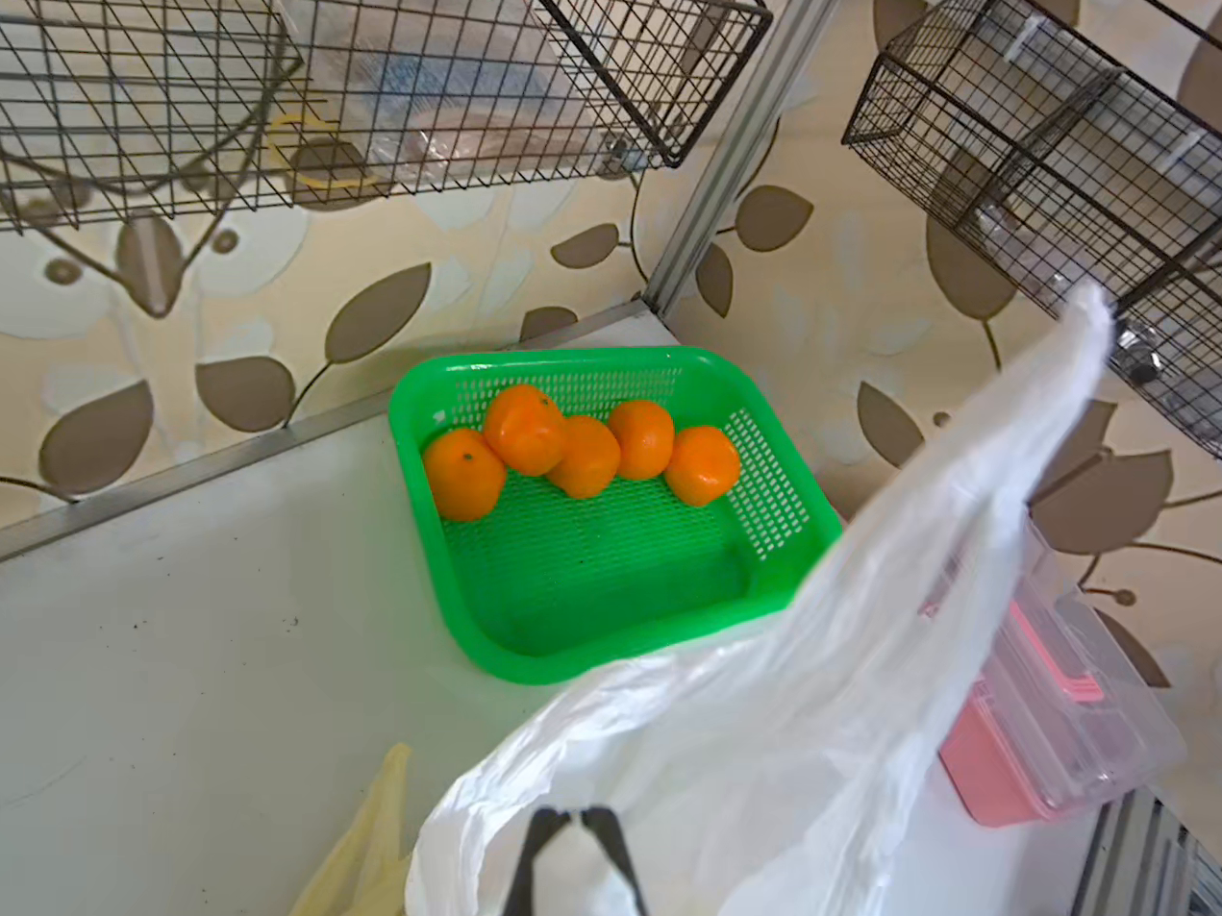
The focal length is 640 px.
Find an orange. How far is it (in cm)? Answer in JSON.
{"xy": [639, 420], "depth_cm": 61.3}
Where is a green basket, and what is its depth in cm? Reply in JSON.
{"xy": [575, 584], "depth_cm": 56.7}
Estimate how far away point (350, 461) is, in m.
0.561
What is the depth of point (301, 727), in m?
0.436
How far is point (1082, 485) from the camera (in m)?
0.628
